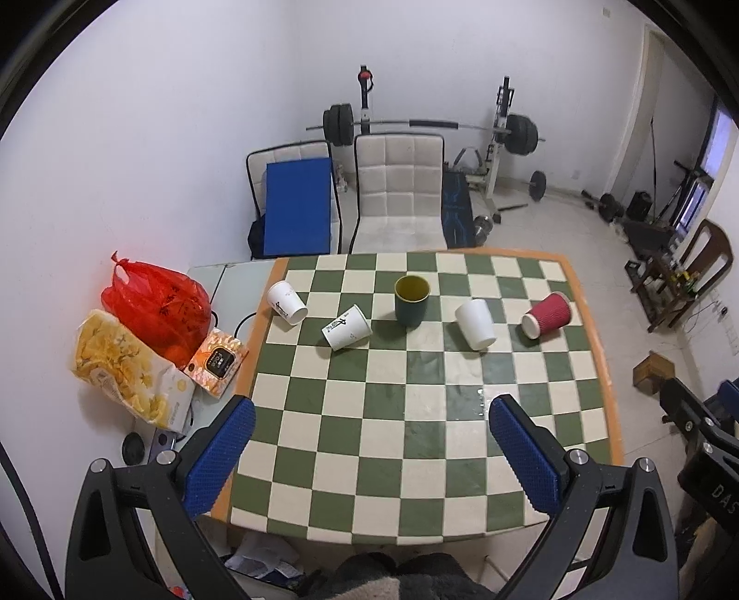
**Question:** How far away does the spot at pixel 327,215 sit from the point where this was shot, in centimetres? No need to be exact.
**Answer:** 116 centimeters

**Question:** Am I right that the spot at pixel 139,290 is closer to the camera than the spot at pixel 495,193, or not? (yes/no)
**Answer:** Yes

**Question:** The spot at pixel 477,241 — depth, in centimetres? No need to be exact.
**Answer:** 173 centimeters

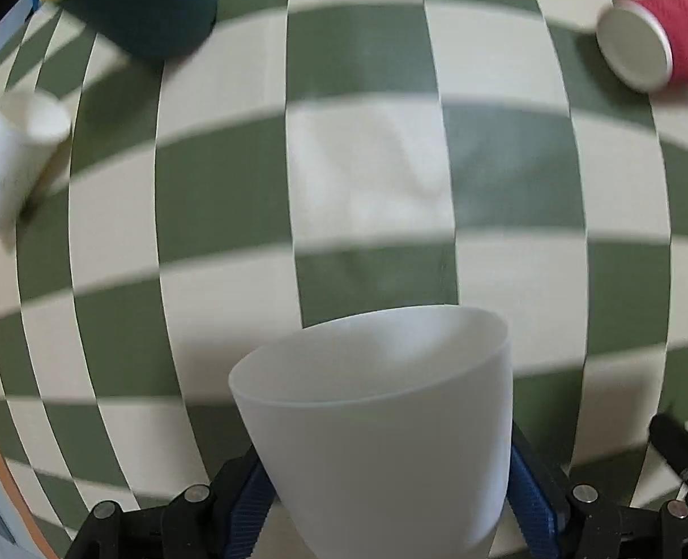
**Question:** How far away does the spot at pixel 355,516 sit from the point where this was shot, in centimetres? No need to be exact.
**Answer:** 7 centimeters

**Question:** The spot at pixel 111,211 — depth, in centimetres? No need to be exact.
**Answer:** 20 centimeters

